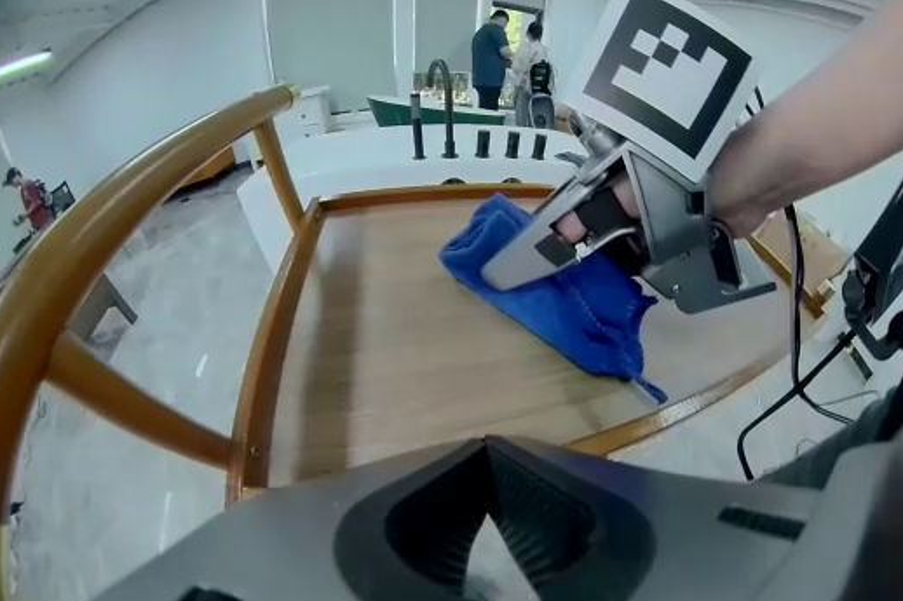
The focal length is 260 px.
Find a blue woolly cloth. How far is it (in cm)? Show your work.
Location: (586, 310)
Edges: (543, 339), (602, 256)
Size in pixels = √((602 - 543)² + (339 - 256)²) = 102 px
True size ≈ 6.7 cm
Depth = focal length · true size / size in pixels = 260 · 6.7 / 102 = 17.1 cm
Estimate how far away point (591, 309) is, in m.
0.163
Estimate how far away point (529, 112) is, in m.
2.572
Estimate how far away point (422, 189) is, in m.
0.287
